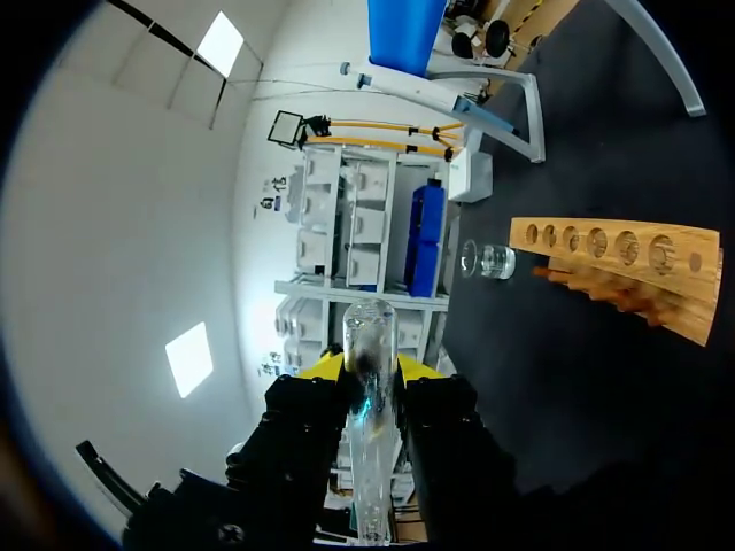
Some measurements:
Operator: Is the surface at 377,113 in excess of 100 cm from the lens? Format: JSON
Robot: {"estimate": true}
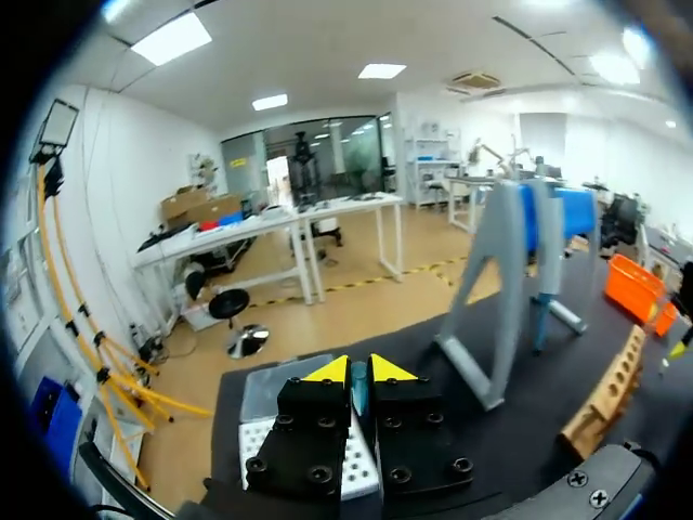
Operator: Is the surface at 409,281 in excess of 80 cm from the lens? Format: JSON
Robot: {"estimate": true}
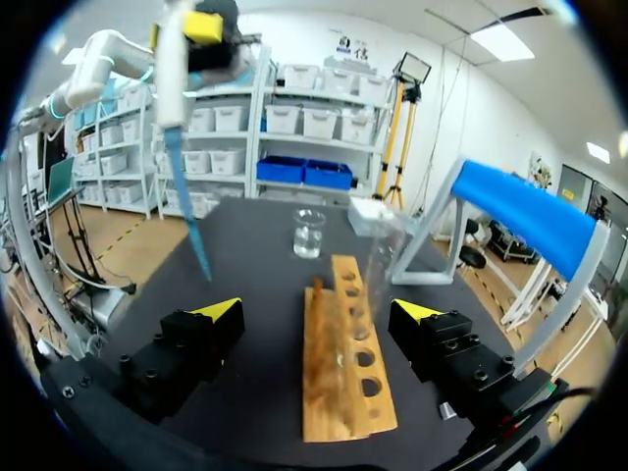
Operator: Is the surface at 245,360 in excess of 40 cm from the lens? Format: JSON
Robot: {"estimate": false}
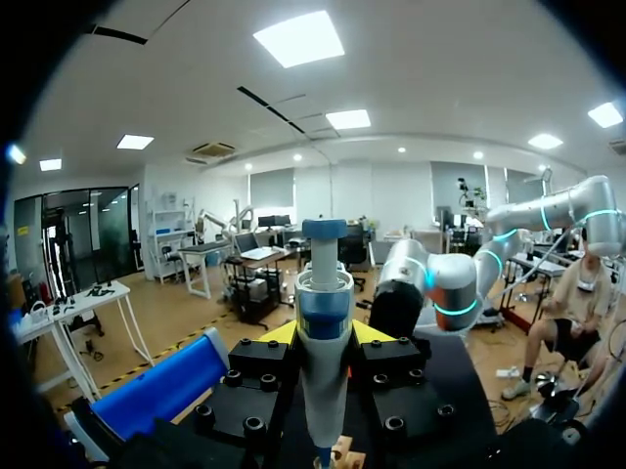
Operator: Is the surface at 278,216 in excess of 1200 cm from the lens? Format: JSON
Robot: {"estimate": false}
